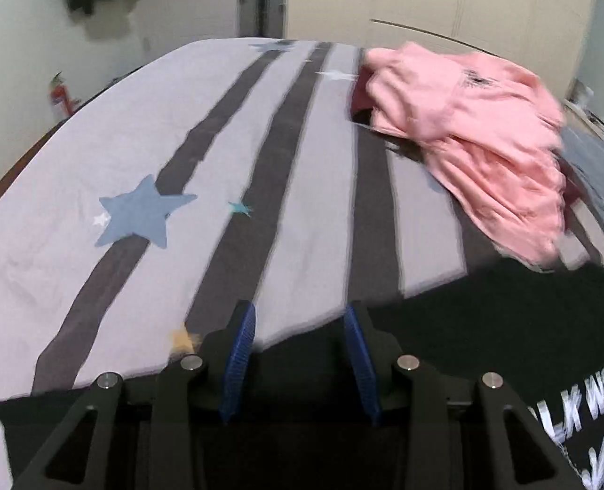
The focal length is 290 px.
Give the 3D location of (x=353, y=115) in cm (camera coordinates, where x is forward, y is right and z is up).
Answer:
(33.4, 6.5, 16.0)

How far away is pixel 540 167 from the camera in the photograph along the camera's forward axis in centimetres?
21.7

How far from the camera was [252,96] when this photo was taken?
36.8cm

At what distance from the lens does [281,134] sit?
0.302m

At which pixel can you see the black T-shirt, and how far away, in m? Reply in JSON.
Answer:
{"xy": [520, 346], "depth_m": 0.153}

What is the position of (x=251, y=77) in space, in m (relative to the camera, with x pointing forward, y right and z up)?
(0.418, -0.082, 0.274)

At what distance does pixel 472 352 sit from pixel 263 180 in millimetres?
215

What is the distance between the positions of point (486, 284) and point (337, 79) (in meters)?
0.400

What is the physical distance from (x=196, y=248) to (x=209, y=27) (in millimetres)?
2018

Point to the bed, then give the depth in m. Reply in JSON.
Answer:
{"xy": [50, 224], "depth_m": 0.209}

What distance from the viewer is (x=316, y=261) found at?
202 mm

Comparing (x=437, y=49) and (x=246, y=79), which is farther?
(x=437, y=49)

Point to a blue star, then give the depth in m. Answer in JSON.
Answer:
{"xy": [139, 214], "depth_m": 0.222}

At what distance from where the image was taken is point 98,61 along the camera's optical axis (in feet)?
4.224

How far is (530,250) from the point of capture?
20.8 cm

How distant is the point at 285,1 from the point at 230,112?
114.2 cm

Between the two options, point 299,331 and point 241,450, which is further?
point 299,331

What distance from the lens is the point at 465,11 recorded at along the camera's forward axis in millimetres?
817

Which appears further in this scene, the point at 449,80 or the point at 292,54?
the point at 292,54

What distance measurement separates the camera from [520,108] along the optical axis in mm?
260
